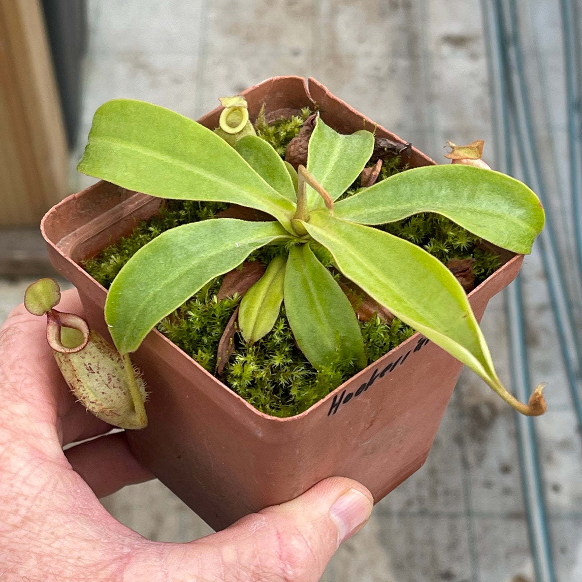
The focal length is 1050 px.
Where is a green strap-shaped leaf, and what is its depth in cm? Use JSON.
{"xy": [173, 158], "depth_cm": 26.9}
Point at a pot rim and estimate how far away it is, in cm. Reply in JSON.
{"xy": [190, 358], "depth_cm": 25.3}
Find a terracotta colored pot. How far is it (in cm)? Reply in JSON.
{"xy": [219, 419], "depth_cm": 26.9}
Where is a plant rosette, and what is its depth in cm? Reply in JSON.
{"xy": [287, 283], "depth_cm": 26.7}
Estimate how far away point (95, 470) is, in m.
0.36
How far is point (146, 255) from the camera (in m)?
0.26
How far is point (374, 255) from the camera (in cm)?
25.6
